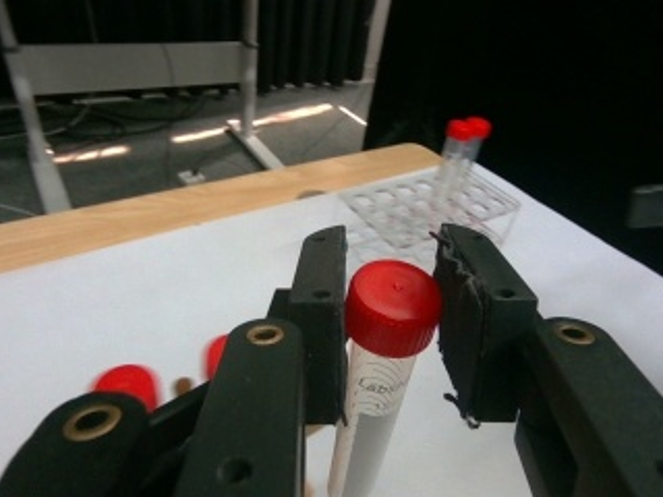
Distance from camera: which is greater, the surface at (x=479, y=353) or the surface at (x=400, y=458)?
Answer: The surface at (x=400, y=458).
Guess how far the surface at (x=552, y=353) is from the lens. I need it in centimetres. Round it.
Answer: 6 cm.
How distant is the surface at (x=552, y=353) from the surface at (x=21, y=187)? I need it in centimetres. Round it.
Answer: 176 cm.
